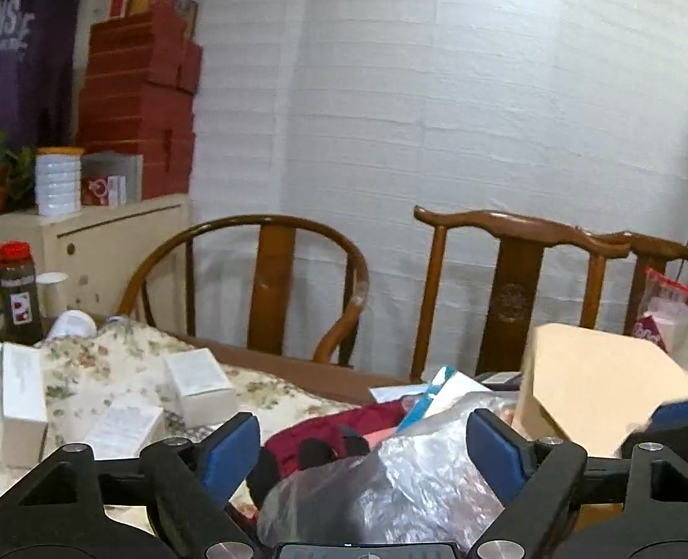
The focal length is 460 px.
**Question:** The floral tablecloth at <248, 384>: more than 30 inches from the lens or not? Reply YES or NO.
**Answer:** NO

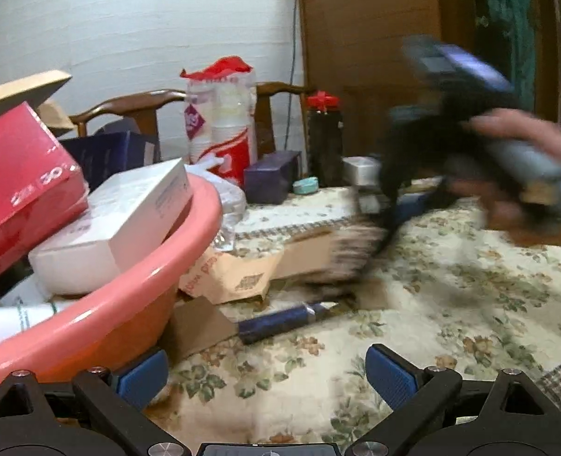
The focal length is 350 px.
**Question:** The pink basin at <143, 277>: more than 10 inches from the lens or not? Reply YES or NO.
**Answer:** NO

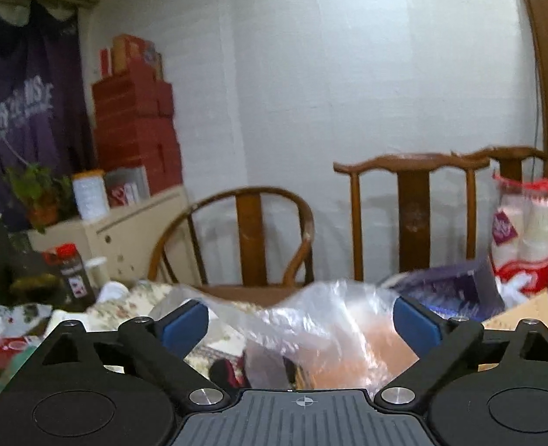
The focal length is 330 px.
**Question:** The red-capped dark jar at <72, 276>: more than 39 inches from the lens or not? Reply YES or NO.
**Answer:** NO

